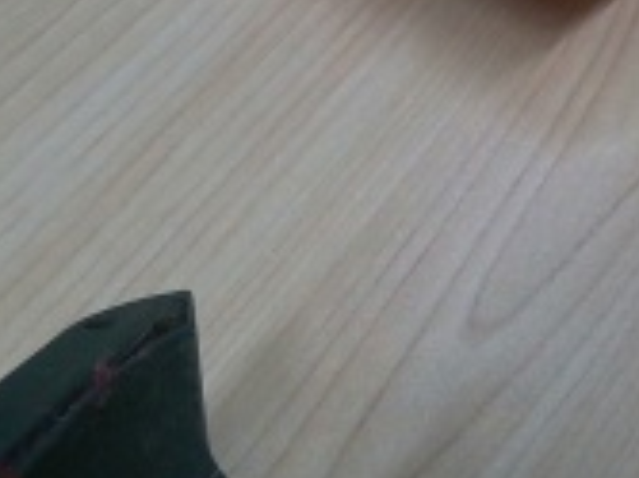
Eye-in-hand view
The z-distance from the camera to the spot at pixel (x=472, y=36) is 16.0 cm.
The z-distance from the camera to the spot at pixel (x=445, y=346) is 12.4 cm.
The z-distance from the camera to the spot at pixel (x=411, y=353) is 12.5 cm.
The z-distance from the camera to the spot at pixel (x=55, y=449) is 7.3 cm.
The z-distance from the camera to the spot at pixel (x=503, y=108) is 14.8 cm.
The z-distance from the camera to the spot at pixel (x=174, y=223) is 15.6 cm.
